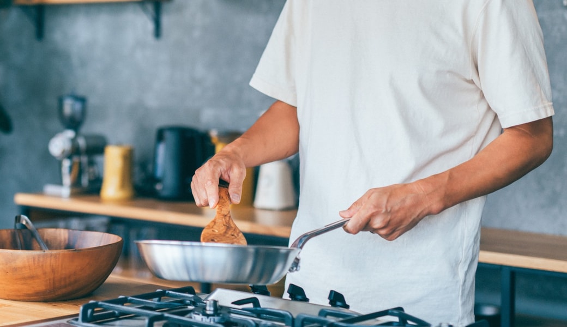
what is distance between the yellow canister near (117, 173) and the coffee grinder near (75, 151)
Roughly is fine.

0.2 m

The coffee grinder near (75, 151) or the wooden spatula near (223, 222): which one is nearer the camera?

the wooden spatula

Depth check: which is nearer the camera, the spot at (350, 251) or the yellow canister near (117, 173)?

the spot at (350, 251)

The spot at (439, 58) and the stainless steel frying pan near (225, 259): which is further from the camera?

the spot at (439, 58)

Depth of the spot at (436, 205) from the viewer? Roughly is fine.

2.0 m

